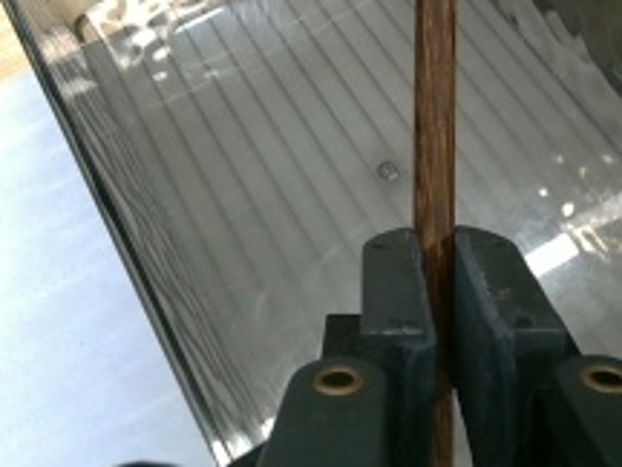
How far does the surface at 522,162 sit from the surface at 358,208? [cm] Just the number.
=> 5.9
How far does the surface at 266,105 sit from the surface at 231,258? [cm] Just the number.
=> 6.0
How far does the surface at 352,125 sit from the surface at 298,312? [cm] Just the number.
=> 7.1
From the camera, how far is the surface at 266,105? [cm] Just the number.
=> 23.3
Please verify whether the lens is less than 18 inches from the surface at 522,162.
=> Yep
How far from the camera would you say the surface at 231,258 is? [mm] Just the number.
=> 211
